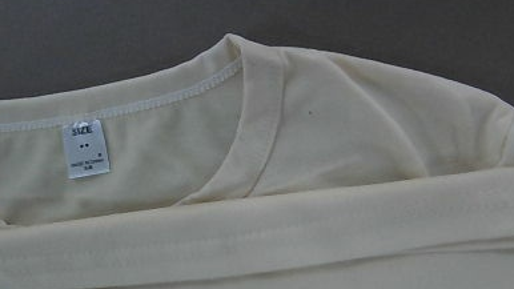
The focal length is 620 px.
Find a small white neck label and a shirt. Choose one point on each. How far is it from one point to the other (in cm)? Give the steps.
Small white neck label: at (85, 153), depth ≈ 30.1 cm
Shirt: at (252, 267), depth ≈ 29.2 cm
Difference in the image plane ≈ 9.7 cm
Depth difference = 30.1 − 29.2 = 0.9 cm
Distance = √(difference in the image plane² + depth difference²) = √(9.7² + 0.9²) = 9.7 cm
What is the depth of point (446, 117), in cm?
28.1
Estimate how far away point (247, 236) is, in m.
0.290
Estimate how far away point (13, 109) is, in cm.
30.2
